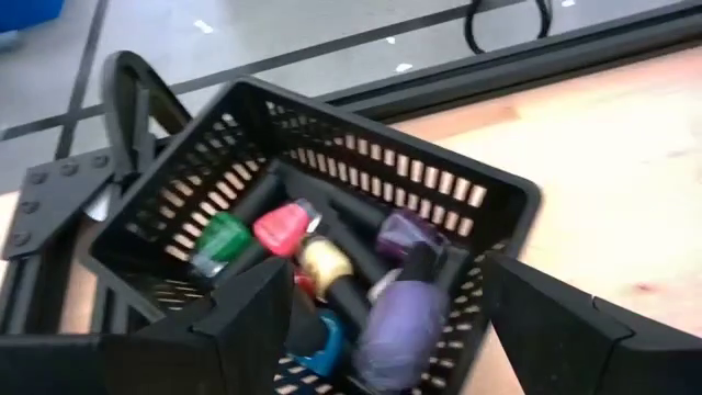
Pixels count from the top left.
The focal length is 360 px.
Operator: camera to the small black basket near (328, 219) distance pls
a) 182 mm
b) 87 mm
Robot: a) 182 mm
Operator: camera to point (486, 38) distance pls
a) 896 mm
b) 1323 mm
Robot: b) 1323 mm
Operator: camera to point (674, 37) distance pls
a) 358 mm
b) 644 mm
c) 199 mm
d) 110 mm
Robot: c) 199 mm
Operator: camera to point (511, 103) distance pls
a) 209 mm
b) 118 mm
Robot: a) 209 mm
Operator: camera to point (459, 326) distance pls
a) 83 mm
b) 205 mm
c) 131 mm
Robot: c) 131 mm
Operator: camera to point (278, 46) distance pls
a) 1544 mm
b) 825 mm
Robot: a) 1544 mm
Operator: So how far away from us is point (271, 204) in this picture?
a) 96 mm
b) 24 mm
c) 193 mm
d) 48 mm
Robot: c) 193 mm
